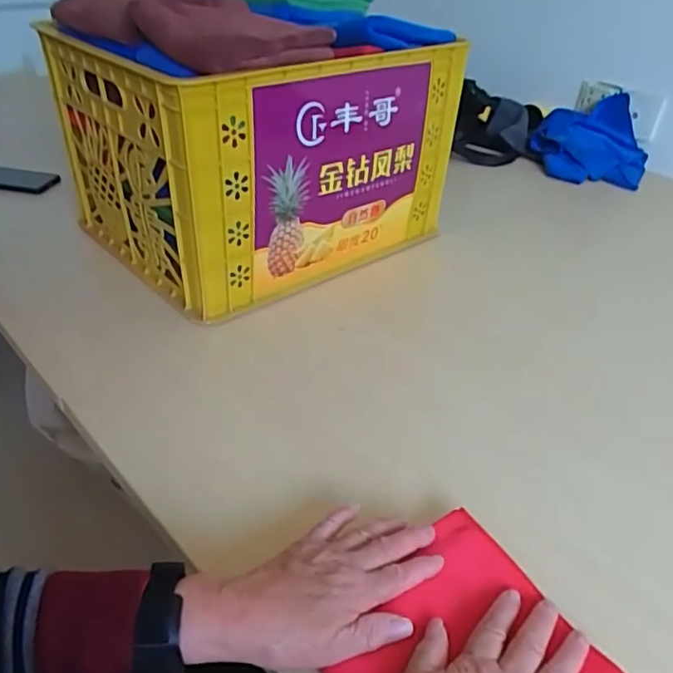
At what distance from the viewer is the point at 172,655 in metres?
0.361

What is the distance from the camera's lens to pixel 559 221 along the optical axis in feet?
3.976

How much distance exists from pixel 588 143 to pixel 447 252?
54.8 centimetres

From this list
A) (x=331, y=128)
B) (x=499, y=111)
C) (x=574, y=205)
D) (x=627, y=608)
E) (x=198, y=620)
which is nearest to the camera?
(x=198, y=620)

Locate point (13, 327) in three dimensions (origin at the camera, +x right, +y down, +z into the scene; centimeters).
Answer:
(-40.3, -1.1, 74.2)

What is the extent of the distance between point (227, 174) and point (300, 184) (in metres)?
0.100

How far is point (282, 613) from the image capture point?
37.9 centimetres

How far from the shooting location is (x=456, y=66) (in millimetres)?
850

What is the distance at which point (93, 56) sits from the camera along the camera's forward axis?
0.720m

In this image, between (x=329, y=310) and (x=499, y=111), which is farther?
(x=499, y=111)

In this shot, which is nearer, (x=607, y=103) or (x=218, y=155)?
(x=218, y=155)

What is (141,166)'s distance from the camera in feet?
2.371

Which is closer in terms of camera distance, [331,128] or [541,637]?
[541,637]

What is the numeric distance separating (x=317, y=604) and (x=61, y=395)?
39.9 cm

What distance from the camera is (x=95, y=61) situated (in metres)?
0.723

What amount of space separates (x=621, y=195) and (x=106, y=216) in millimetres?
990

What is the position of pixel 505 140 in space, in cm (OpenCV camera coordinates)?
(40.2, -46.8, 142.6)

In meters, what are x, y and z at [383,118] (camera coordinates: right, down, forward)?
(0.062, -0.290, 0.796)

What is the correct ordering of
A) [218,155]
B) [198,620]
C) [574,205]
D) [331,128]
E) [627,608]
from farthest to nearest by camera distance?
[574,205]
[331,128]
[218,155]
[627,608]
[198,620]

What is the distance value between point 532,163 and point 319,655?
122.1cm

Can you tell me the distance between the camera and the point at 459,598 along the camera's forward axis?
427 millimetres

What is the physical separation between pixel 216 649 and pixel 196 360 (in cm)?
38.4

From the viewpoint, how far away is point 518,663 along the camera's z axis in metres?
0.372
